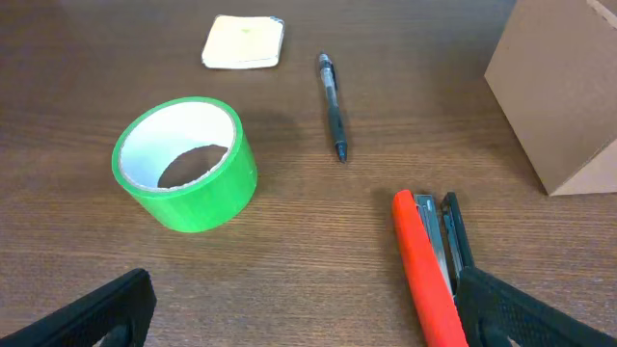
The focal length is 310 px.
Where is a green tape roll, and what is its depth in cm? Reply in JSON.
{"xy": [189, 123], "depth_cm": 24.6}
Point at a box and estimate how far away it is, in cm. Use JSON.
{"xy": [551, 72], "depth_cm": 20.9}
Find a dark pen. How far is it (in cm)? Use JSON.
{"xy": [326, 67], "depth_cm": 31.2}
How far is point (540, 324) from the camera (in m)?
0.063
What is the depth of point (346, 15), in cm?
37.8
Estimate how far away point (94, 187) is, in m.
0.258
